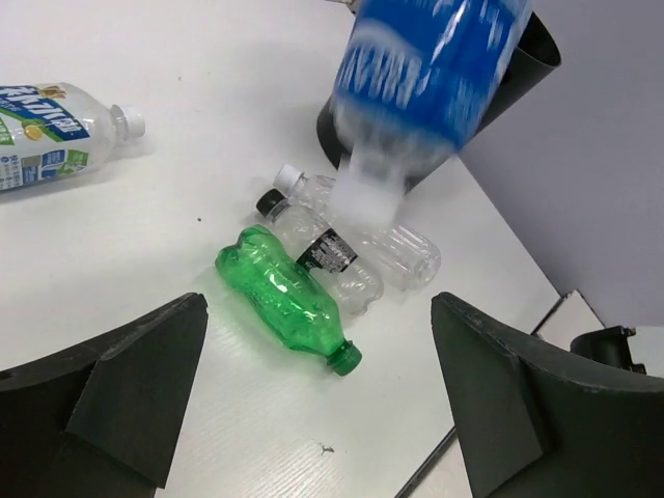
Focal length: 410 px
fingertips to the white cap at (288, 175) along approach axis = 26.2 centimeters
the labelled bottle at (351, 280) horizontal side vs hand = right
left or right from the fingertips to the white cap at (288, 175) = left
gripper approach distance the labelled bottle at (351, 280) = 15.3 centimeters
